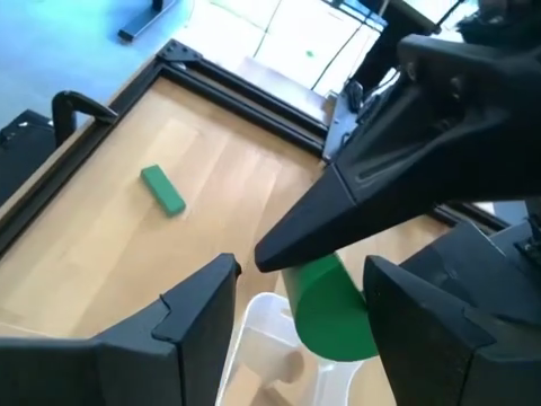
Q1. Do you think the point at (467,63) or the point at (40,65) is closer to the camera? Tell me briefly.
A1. The point at (467,63) is closer to the camera.

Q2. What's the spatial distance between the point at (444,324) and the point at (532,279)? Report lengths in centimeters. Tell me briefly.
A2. They're about 7.4 centimeters apart.

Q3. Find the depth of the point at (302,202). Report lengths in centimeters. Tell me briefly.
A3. Its depth is about 11.4 centimeters.

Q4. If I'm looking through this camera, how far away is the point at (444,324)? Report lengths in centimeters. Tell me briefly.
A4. Depth: 6.4 centimeters.

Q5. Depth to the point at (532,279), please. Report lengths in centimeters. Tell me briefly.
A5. Somewhere near 11.7 centimeters.

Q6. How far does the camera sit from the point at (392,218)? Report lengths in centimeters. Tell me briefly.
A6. Around 9.8 centimeters.

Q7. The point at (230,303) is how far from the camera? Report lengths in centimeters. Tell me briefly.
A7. 9.5 centimeters.

